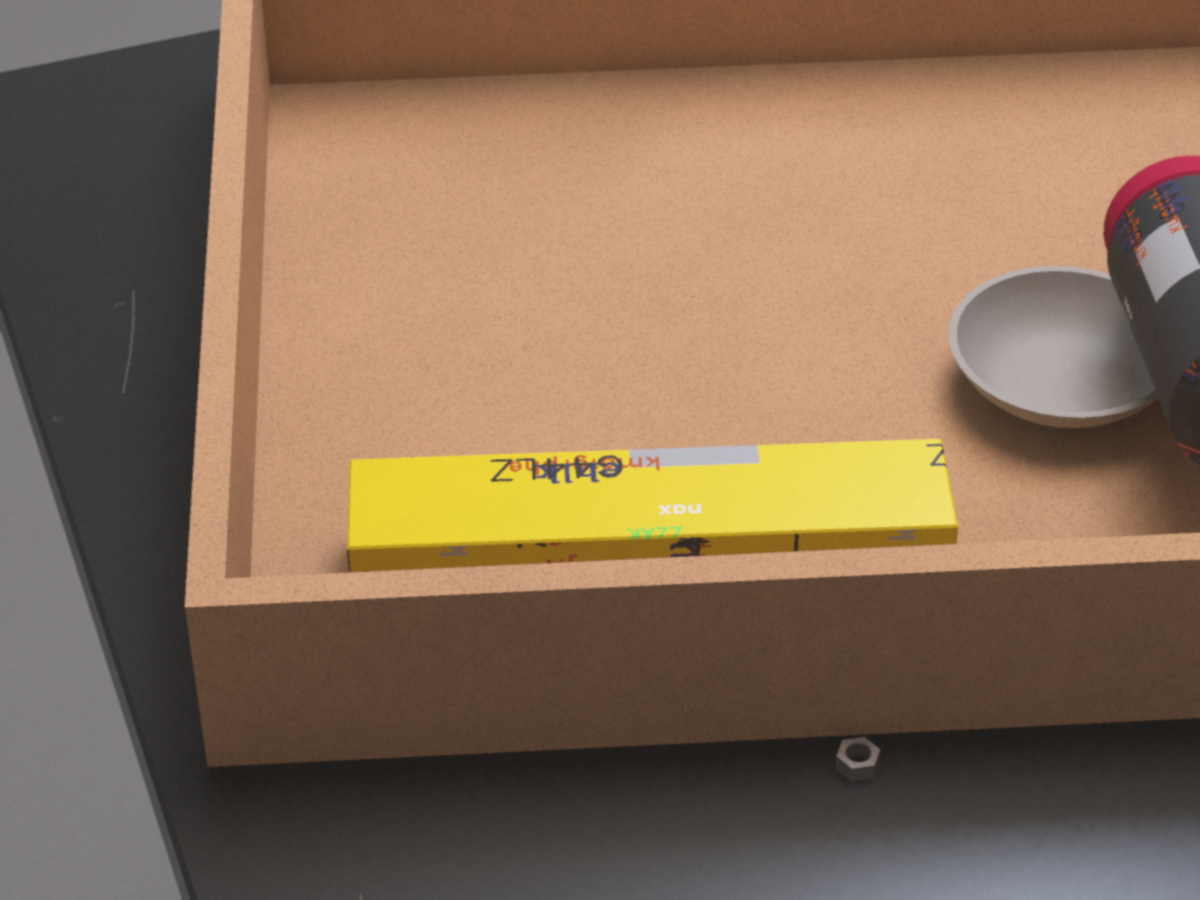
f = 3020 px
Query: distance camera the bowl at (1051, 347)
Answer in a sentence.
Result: The camera is separated from the bowl at (1051, 347) by 1151 mm.
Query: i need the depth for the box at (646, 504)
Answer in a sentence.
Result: The distance between the lens and the box at (646, 504) is 1039 mm.
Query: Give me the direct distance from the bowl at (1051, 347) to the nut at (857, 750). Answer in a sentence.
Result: The direct distance between the bowl at (1051, 347) and the nut at (857, 750) works out to 220 mm.
